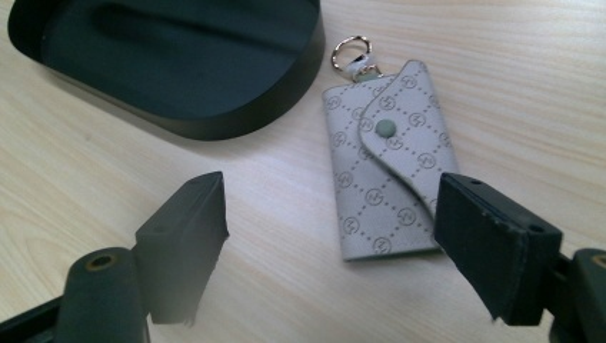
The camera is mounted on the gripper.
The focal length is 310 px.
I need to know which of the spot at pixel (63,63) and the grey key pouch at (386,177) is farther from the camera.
the spot at pixel (63,63)
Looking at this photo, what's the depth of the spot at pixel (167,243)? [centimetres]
6.5 cm
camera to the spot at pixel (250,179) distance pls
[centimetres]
19.8 cm
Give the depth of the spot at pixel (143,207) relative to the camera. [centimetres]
20.5 cm
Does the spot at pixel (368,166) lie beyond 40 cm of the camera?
no
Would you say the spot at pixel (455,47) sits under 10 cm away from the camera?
no
